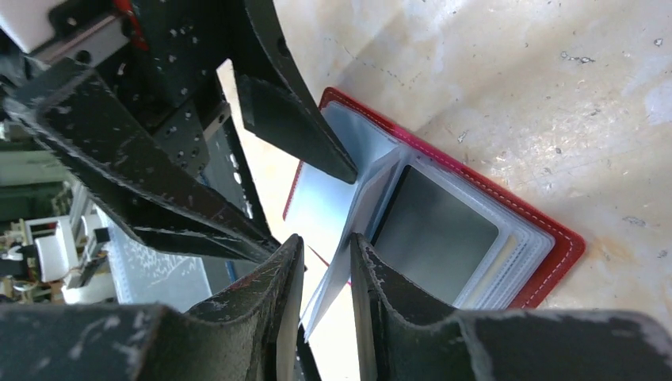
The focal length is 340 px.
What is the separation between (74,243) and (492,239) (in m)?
0.99

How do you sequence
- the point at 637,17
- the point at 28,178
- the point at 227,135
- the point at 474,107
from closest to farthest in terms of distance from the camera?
the point at 637,17
the point at 474,107
the point at 227,135
the point at 28,178

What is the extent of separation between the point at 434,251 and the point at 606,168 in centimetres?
7.3

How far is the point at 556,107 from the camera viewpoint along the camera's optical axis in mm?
132

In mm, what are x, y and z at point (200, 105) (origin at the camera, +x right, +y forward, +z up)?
(-76, 191, 49)

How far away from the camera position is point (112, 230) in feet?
2.10

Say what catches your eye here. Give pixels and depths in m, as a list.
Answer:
- sleeve [372, 198]: 0.180 m
- dark credit card [444, 238]: 0.156 m
- card holder [555, 245]: 0.135 m
- beige table [515, 79]: 0.142 m

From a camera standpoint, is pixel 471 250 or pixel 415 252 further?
pixel 415 252

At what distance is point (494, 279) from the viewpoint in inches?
5.52

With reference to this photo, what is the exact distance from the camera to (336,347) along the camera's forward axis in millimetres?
244

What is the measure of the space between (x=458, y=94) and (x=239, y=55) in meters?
0.11

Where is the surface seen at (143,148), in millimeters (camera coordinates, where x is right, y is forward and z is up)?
(-66, 116, 15)

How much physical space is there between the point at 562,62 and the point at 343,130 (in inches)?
4.31

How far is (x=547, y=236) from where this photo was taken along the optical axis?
133 mm

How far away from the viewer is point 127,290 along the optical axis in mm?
616

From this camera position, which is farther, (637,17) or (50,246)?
(50,246)

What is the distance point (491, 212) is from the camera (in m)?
0.14

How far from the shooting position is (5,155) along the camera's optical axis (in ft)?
15.32
